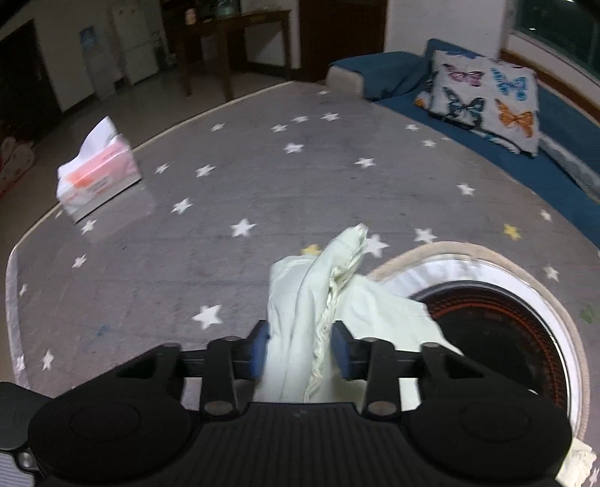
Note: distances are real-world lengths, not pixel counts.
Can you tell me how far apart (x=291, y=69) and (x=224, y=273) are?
2754 millimetres

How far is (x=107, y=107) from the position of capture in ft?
8.621

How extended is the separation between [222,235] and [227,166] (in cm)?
12.4

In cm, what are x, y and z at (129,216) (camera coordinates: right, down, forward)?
(-21.4, -5.4, 30.2)

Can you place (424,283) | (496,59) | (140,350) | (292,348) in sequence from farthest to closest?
(496,59) > (424,283) > (140,350) > (292,348)

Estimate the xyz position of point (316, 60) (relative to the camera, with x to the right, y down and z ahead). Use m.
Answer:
(0.151, -1.815, 2.066)

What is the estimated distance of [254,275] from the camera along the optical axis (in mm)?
247

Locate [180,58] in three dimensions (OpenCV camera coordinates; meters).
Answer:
(-1.155, -1.956, 2.010)

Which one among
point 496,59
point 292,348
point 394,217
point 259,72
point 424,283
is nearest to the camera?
point 292,348

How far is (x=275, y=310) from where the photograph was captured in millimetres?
160

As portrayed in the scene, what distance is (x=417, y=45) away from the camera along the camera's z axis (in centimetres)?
134.1

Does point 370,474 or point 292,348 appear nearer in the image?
point 370,474

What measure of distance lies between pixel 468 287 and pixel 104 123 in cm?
50.5

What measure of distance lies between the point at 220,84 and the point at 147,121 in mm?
894

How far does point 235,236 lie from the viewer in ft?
0.901

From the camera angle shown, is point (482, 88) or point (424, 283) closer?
point (424, 283)

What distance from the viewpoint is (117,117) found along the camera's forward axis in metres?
2.288

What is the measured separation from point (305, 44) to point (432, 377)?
273.7 cm

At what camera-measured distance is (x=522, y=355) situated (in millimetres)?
189

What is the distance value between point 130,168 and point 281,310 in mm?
319

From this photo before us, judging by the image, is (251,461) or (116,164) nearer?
(251,461)

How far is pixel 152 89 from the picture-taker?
2.720 meters

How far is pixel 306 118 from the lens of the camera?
423 mm
